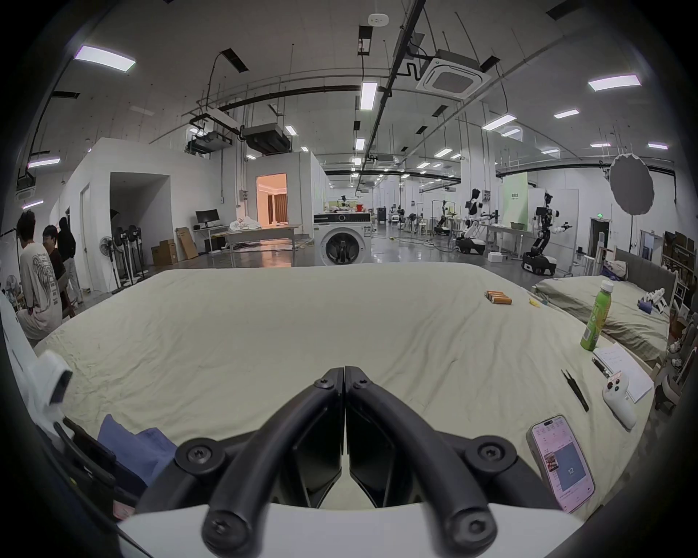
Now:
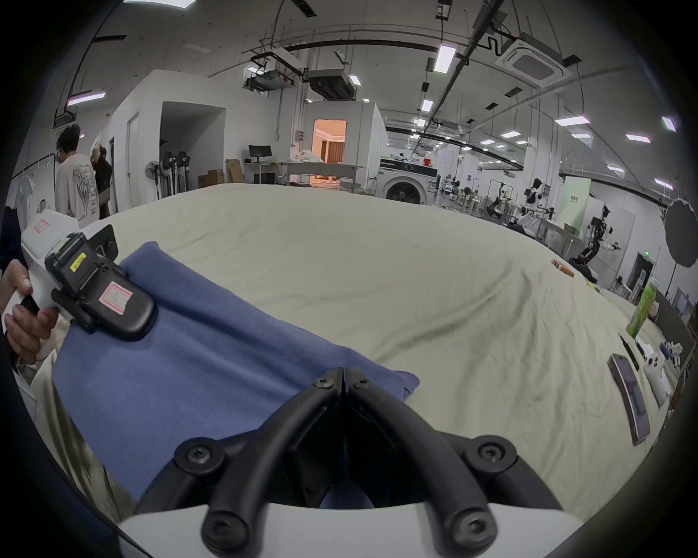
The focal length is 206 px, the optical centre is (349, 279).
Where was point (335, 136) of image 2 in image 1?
[278, 188]
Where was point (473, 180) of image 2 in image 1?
[417, 205]
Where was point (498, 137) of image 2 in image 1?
[433, 157]
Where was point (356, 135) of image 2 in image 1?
[297, 186]
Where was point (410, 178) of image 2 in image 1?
[345, 228]
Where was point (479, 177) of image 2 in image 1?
[421, 201]
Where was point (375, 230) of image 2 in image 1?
[274, 335]
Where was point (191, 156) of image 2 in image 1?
[142, 228]
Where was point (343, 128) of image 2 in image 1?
[284, 181]
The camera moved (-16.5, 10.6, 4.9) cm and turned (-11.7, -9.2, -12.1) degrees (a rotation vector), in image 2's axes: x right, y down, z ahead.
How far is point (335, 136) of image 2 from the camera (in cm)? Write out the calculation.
Same point in image 1: (278, 188)
Lens distortion: too large to triangulate
Depth: about 597.0 cm
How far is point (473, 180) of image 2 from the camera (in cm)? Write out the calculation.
Same point in image 1: (417, 205)
Lens distortion: too large to triangulate
Depth: about 631.3 cm
